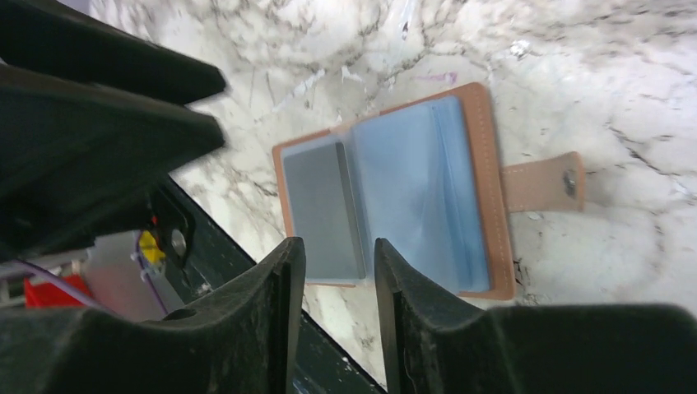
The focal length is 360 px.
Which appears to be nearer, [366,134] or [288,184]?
[366,134]

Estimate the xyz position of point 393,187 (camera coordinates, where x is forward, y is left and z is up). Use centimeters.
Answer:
(19.6, -2.5, 0.5)

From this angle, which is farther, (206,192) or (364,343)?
(206,192)

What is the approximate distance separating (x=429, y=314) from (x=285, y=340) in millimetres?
56

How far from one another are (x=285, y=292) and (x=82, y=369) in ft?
0.25

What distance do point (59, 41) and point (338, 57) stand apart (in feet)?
0.45

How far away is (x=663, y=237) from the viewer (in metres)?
0.13

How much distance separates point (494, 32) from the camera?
0.529ft

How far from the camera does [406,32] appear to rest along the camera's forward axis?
7.44 inches

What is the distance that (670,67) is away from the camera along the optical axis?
0.12 m

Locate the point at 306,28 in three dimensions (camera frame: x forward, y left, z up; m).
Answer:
(0.235, 0.028, 0.111)

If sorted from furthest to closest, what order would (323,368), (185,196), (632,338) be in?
(185,196), (323,368), (632,338)

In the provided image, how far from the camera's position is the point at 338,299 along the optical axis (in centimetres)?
25.1

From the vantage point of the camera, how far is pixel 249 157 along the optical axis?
0.30 meters

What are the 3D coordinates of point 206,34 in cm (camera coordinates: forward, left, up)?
(31.3, 12.4, 14.3)

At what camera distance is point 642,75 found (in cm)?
13.0

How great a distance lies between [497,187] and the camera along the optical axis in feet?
0.55

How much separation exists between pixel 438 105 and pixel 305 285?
6.63 inches

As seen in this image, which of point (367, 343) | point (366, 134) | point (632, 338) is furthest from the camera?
point (367, 343)

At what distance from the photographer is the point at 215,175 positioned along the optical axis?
1.105ft

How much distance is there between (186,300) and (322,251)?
10.15 inches

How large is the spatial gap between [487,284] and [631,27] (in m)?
0.12

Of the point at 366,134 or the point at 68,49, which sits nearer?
the point at 68,49
